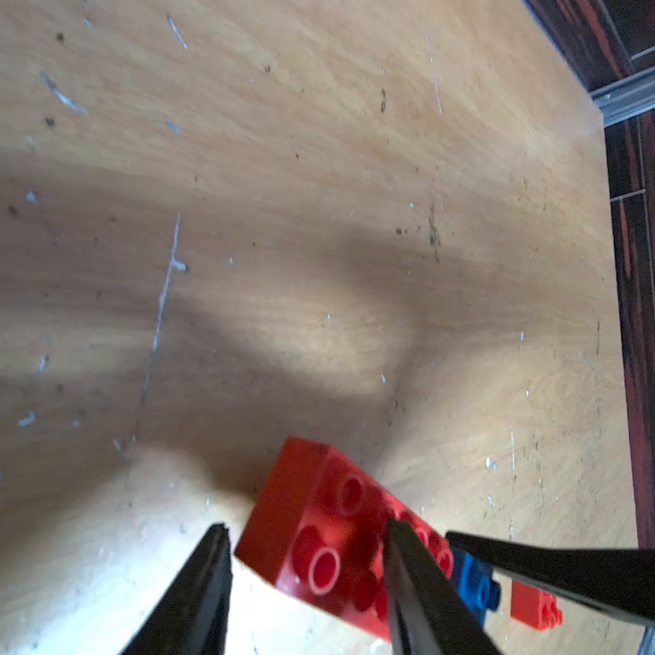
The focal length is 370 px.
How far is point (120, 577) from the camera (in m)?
0.111
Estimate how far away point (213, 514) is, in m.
0.131
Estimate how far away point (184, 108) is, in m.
0.133
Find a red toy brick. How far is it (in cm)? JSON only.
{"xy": [534, 606], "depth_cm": 25.7}
